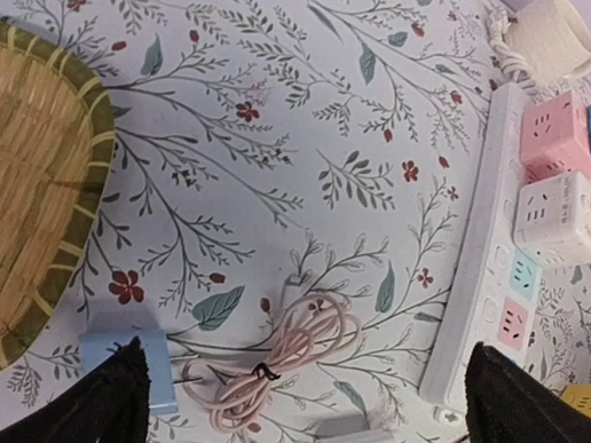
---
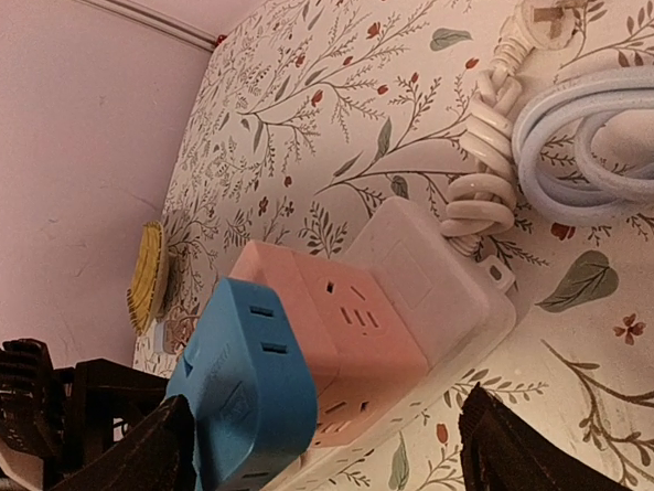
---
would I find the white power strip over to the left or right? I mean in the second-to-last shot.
right
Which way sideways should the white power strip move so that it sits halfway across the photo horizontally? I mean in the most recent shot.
left
